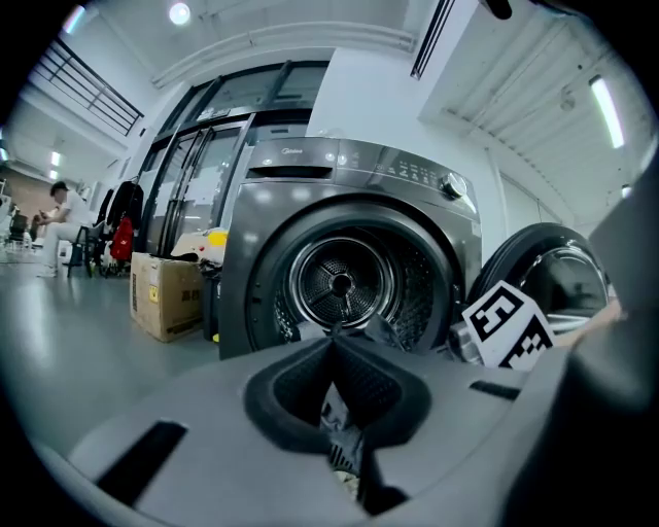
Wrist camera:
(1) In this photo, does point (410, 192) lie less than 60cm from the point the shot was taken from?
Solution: Yes.
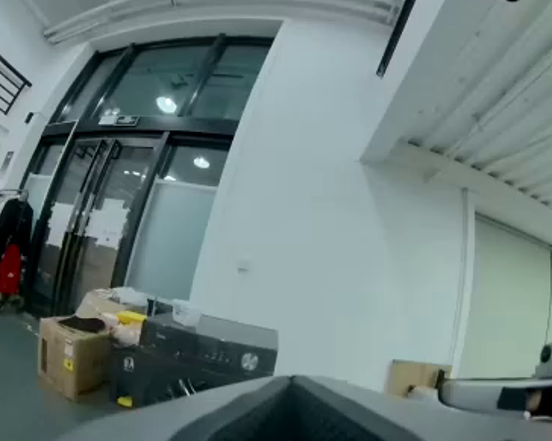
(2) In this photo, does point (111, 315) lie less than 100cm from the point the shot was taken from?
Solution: No.
